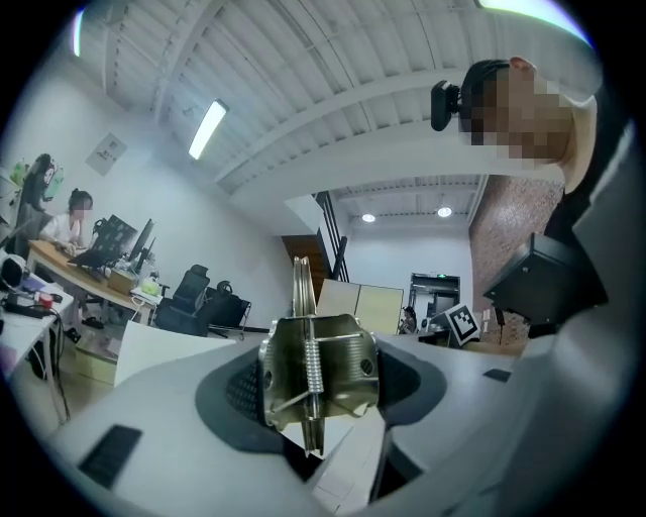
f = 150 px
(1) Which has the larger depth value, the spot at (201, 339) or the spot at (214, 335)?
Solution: spot at (214, 335)
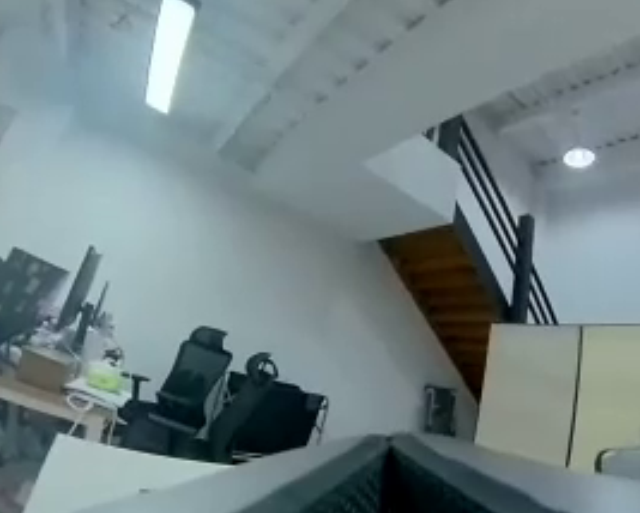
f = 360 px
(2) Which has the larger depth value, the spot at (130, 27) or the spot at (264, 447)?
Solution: spot at (264, 447)
